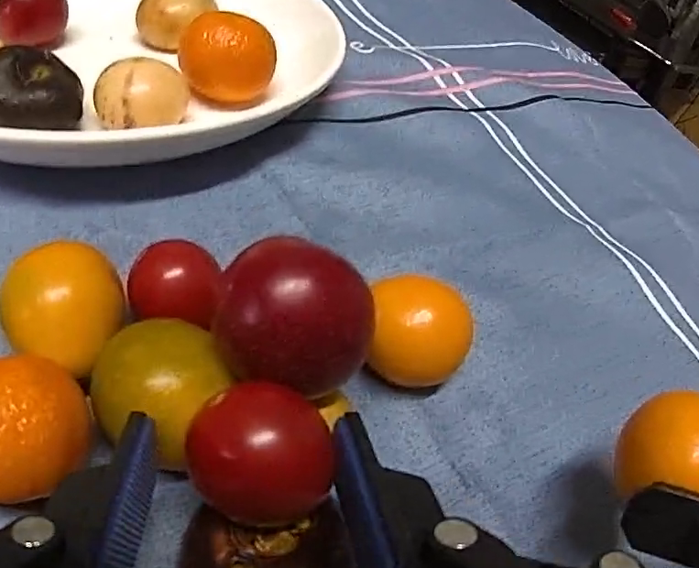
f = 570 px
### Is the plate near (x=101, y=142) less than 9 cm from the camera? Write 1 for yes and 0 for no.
0

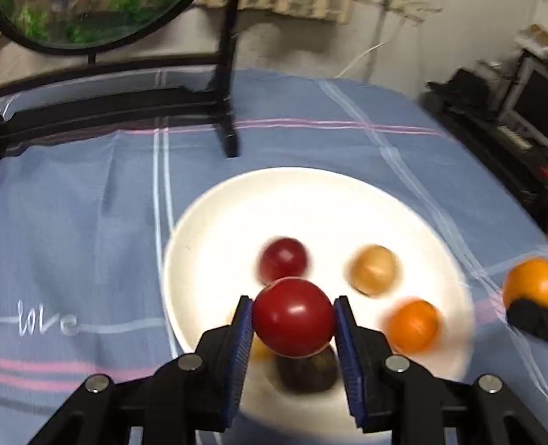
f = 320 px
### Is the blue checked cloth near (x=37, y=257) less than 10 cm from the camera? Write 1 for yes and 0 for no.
0

